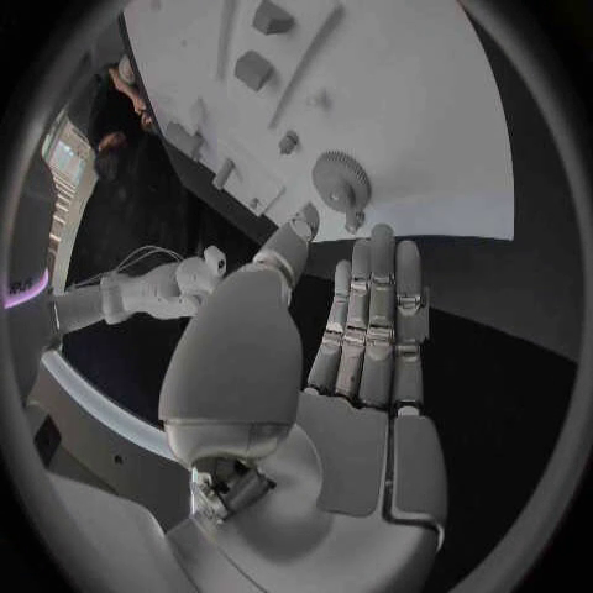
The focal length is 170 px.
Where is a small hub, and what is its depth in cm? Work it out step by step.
Position in the image: (342, 182)
Opposite edges: (319, 157), (364, 209)
Size in the image = √((364 - 319)² + (209 - 157)²) = 69 px
True size ≈ 5.8 cm
Depth = focal length · true size / size in the image = 170 · 5.8 / 69 = 14.3 cm
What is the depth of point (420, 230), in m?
0.139
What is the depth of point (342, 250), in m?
0.303
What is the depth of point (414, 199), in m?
0.117
